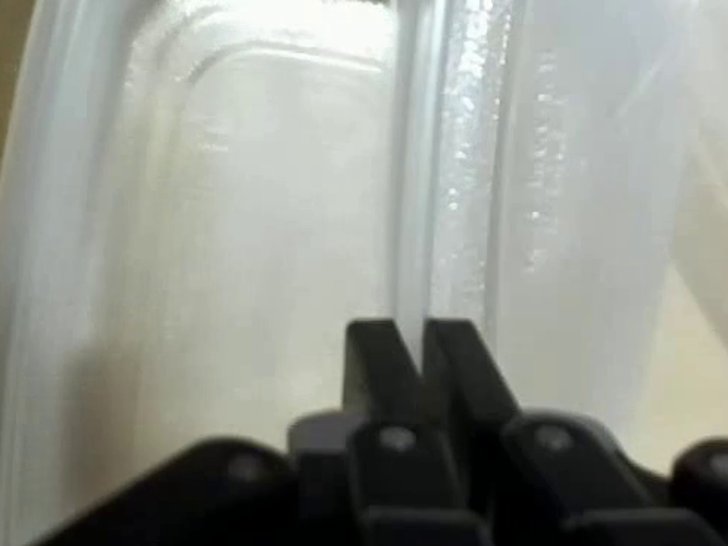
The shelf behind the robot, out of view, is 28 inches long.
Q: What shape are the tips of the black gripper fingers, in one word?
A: Rectangular
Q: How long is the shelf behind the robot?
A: 28 inches
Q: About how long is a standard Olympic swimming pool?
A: An Olympic swimming pool is 50 metres long.
Q: Taking depth into account, what's the distance between the spot at pixel column 224, row 267 and the spot at pixel column 666, row 271?
A: Approximately 13.5 cm.
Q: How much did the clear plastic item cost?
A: Can't tell from the photo
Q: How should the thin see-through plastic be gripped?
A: Gently, by its edge
Q: how far the spot at column 247, row 184 from the spot at pixel column 299, row 481
A: Approximately 18.5 cm.
Q: What depth would a depth sensor at the camera report for the spot at pixel column 312, row 464?
A: Approximately 13.2 cm.
